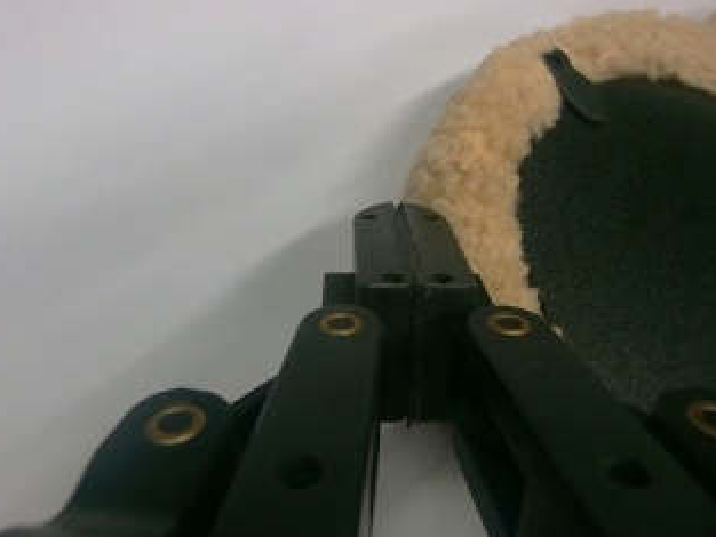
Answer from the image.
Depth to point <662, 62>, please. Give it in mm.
roughly 178 mm
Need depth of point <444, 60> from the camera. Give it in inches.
roughly 6.0 in
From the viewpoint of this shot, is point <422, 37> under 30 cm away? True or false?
true
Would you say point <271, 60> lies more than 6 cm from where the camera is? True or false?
true
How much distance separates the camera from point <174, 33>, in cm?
roughly 13.4 cm
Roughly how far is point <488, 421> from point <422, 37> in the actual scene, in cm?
roughly 12.4 cm
